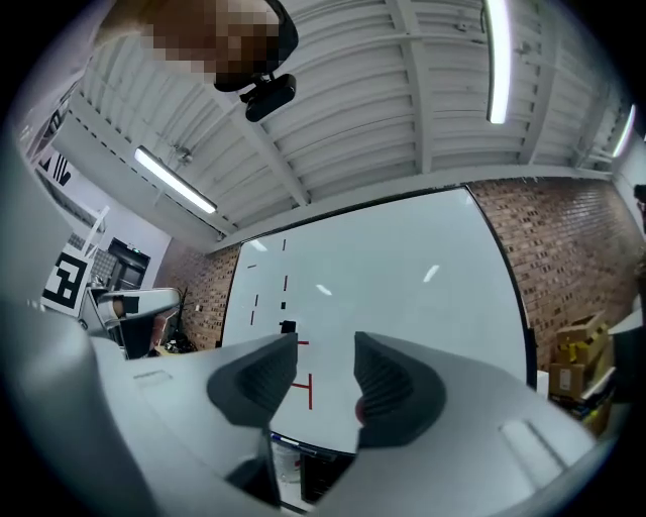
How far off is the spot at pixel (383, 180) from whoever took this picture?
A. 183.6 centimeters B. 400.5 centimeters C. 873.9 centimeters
A
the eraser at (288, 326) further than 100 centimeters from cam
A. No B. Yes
A
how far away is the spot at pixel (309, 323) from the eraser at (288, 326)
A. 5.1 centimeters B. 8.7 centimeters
B
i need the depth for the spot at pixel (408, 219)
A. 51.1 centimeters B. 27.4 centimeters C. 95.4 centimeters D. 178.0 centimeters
A
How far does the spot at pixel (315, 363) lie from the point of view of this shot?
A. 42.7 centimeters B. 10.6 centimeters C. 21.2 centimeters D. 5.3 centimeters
A
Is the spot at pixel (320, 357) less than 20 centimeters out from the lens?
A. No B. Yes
A
